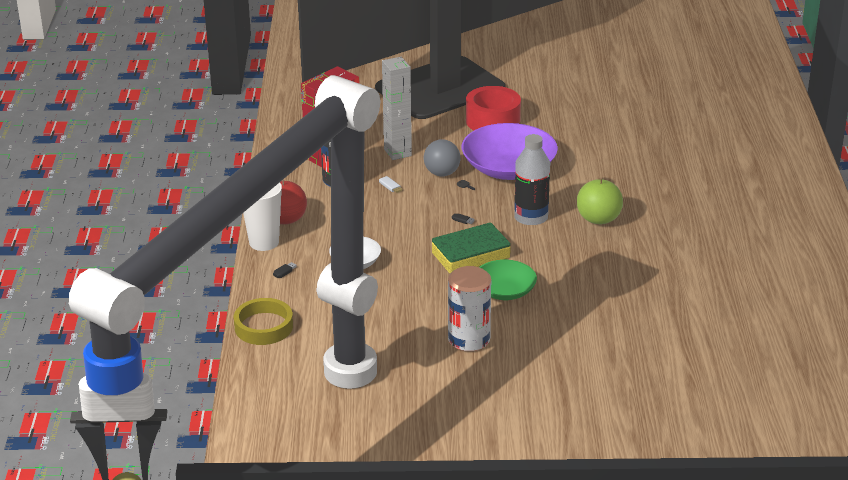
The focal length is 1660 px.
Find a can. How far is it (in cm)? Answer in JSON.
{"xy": [469, 308], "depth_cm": 252.5}
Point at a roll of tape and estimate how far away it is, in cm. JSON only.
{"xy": [492, 106], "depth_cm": 319.5}
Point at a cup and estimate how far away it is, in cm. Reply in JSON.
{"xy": [264, 220], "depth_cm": 277.0}
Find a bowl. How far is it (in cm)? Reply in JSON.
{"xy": [502, 148], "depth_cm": 306.8}
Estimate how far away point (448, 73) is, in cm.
322.9
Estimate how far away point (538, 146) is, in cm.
280.0
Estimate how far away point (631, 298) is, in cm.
268.9
